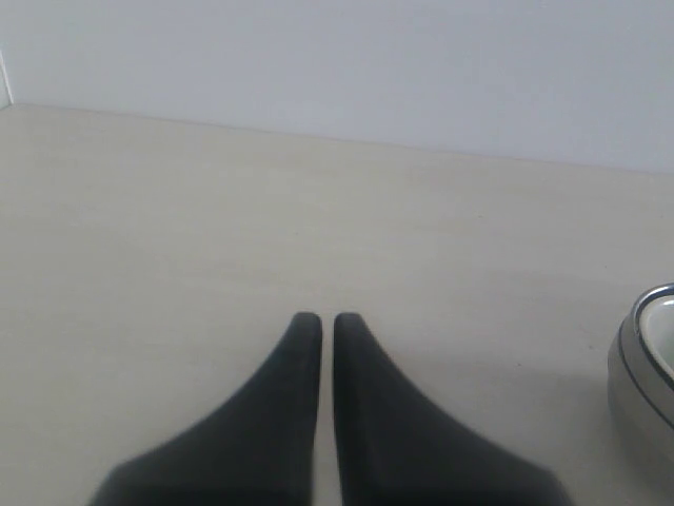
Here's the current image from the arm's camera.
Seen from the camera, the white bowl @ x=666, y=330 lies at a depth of 325 mm.
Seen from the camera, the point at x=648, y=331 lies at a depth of 297 mm.
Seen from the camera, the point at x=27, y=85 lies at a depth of 679 mm.
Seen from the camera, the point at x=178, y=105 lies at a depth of 676 mm.
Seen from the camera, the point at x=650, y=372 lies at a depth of 282 mm.
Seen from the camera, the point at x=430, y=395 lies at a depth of 339 mm.
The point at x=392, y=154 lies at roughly 657 mm from the camera.
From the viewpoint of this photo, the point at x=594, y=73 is 604 mm away.
